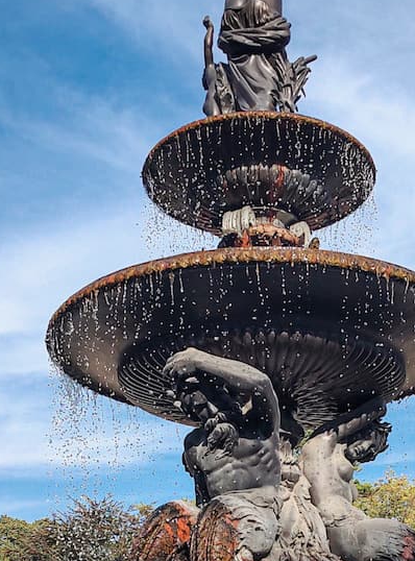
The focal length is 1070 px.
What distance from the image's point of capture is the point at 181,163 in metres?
9.51

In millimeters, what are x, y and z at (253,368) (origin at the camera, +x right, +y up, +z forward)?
(339, -645, 7839)

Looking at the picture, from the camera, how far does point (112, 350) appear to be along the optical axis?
8.58 m

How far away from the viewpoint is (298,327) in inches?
311

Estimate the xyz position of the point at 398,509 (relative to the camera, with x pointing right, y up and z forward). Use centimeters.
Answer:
(731, -874, 4013)

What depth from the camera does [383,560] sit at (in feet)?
24.5

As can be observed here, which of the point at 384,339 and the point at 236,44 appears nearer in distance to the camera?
the point at 384,339

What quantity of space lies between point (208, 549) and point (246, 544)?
0.34 metres

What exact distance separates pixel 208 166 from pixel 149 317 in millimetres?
2060

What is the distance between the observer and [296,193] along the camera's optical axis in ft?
31.7

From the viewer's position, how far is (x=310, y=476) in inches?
319

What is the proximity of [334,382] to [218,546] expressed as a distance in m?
2.06

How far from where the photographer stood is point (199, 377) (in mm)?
7831

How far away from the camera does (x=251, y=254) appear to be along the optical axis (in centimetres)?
734

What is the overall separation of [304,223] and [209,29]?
2.06 m

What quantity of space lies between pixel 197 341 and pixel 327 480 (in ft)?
4.82

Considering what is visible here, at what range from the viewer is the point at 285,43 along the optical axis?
33.8 ft

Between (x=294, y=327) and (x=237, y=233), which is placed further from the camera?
(x=237, y=233)

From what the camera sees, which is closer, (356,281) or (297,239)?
(356,281)

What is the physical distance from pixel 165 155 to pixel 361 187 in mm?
1848

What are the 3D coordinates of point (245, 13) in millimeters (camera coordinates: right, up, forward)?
(364, 2498, 10302)
